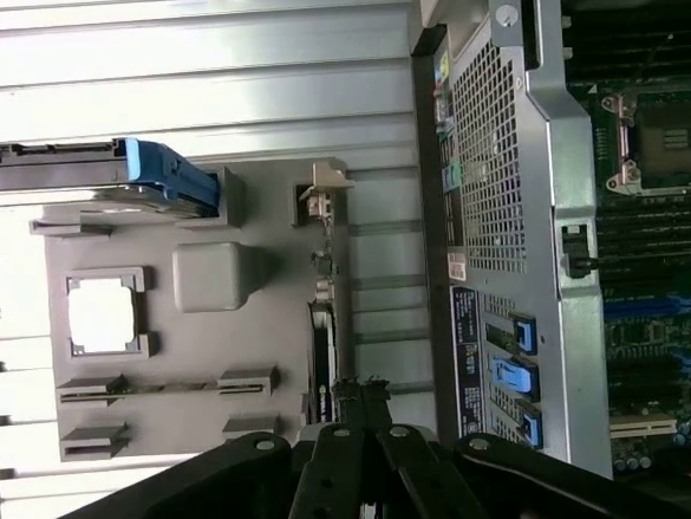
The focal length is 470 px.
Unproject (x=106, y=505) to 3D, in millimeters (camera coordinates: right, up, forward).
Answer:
(-41, -42, 77)

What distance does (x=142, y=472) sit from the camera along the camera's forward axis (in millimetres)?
337

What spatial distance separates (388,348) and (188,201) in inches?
6.94

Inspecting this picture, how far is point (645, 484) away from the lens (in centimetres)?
32.4

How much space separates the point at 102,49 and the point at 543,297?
339 millimetres

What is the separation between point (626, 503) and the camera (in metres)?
0.082

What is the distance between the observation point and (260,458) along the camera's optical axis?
0.094m

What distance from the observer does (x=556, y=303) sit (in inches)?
6.98

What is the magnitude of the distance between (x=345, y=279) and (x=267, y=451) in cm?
24.0

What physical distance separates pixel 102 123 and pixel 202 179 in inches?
5.26

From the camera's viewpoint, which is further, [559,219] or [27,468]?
[27,468]

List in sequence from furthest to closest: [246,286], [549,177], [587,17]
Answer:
[587,17], [246,286], [549,177]

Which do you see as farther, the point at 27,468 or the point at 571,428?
the point at 27,468

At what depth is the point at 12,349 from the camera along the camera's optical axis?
33.5cm

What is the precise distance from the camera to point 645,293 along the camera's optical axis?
0.330 m

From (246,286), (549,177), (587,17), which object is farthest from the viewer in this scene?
(587,17)

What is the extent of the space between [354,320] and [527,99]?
0.198 m

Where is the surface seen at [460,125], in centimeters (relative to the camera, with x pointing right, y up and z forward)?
(6.8, 7.9, 27.8)

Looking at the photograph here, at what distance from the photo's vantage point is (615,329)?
33.0 cm

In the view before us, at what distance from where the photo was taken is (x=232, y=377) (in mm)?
310

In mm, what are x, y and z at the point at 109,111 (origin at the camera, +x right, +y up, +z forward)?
(-172, 108, 332)

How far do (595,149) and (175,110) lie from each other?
0.983 feet

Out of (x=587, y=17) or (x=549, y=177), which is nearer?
(x=549, y=177)
